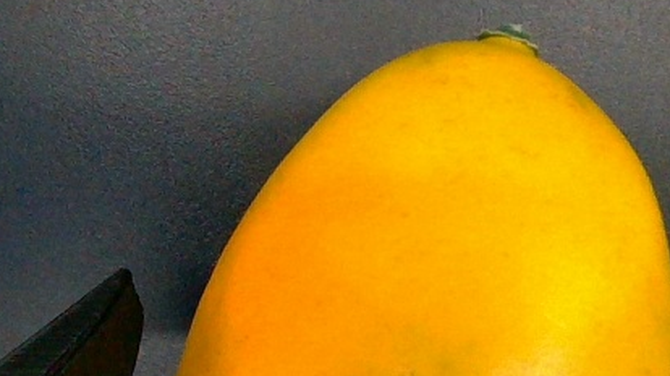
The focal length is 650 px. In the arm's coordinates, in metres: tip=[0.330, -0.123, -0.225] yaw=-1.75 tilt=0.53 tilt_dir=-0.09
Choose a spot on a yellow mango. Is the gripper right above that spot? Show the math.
Yellow mango: pixel (434, 333)
Where the gripper would land: (391, 287)
Gap right in the picture ≈ 0.003 m
Gap up in the picture ≈ 0.004 m
Picture right, in the arm's axes = (cos(yaw), sin(yaw)) = (cos(-1.75), sin(-1.75)) = (-0.178, -0.984)
Picture up, in the arm's axes = (-sin(yaw), cos(yaw)) = (0.984, -0.178)
Move = gap right × picture right + gap up × picture up = 0.003 × (-0.178, -0.984) + 0.004 × (0.984, -0.178) = (0.003, -0.004) m
New position = tip + move = (0.330, -0.123) + (0.003, -0.004) = (0.333, -0.127) m
Distance to move = √(0.003² + (-0.004)²) = 0.005 m
Lined up (within 0.02 m)? 0.005 < 0.02, so yes
